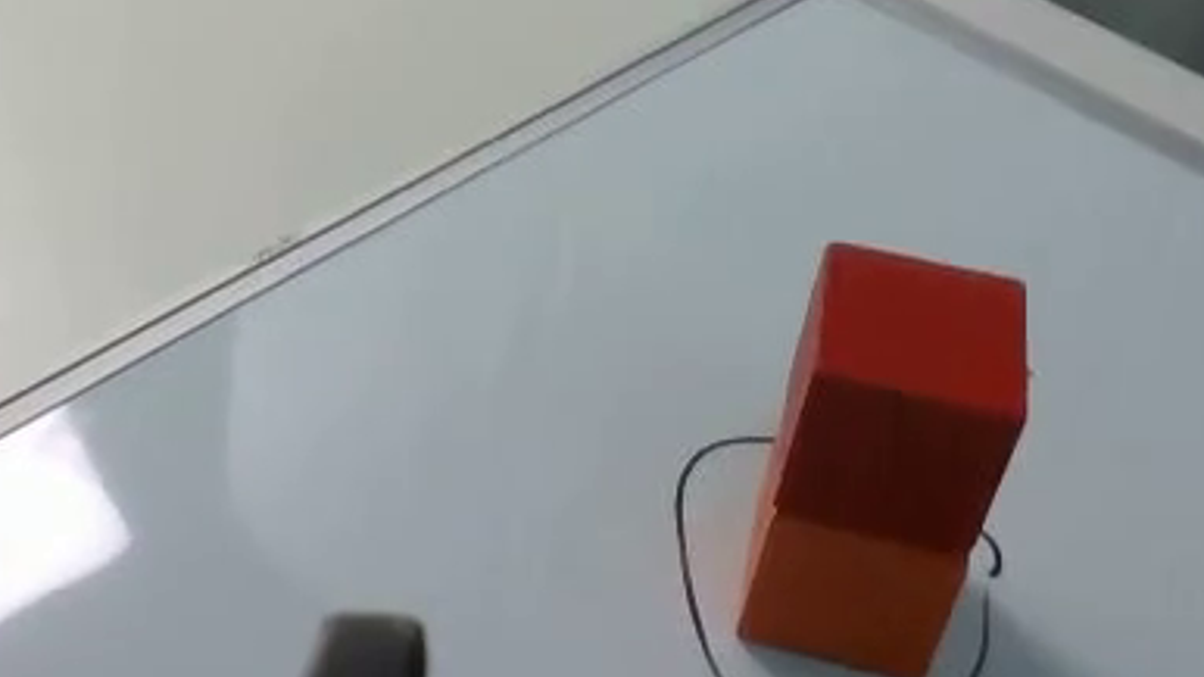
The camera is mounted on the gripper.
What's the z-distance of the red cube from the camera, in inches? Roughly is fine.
I'd say 17 inches.
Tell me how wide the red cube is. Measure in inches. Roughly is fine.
Around 2 inches across.
